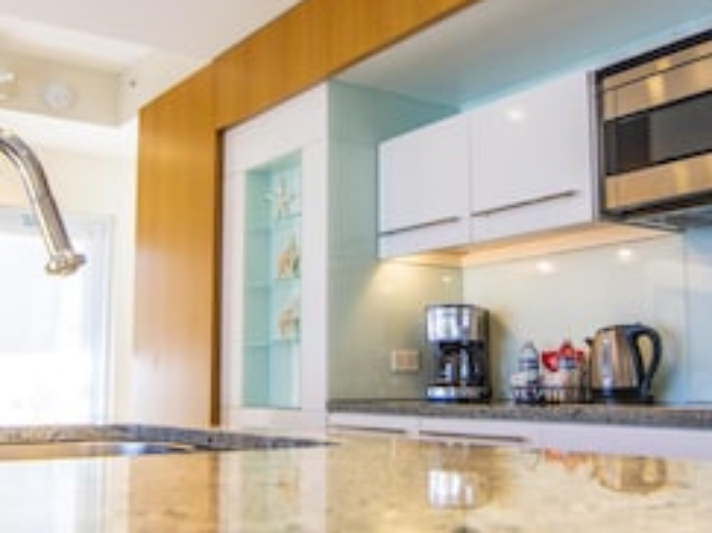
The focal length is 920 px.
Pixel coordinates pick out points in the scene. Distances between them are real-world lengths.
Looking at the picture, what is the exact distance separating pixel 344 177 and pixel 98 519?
2.61 m

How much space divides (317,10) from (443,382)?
1.27m

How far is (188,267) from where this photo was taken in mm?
3677

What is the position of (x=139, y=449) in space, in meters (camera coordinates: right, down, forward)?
(-0.32, 0.27, 1.36)

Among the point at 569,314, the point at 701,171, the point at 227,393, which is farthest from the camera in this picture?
the point at 227,393

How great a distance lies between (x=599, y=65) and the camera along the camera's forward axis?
2.58 m

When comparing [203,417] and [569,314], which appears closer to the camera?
[569,314]

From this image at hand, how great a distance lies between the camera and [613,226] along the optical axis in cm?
252

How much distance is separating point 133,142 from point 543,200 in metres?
3.21

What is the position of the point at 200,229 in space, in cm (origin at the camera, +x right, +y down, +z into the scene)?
(-60, -14, 361)

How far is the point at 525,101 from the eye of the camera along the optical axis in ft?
8.35

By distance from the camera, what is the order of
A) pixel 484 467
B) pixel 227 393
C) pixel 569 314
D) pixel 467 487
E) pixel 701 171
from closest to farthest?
1. pixel 467 487
2. pixel 484 467
3. pixel 701 171
4. pixel 569 314
5. pixel 227 393

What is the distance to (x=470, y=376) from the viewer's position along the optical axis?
2.91m

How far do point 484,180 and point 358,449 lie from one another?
6.09ft

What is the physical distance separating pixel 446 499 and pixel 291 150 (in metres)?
2.75

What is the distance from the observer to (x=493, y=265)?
121 inches

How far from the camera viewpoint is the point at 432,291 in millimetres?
3152

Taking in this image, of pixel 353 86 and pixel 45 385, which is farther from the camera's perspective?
pixel 45 385

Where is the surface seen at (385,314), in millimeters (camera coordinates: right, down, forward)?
(99, 160, 3029)

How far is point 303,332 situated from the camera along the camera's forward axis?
3.02 metres

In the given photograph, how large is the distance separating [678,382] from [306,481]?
2.10 m

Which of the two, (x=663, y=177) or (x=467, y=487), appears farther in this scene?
(x=663, y=177)

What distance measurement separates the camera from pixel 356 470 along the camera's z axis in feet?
2.18
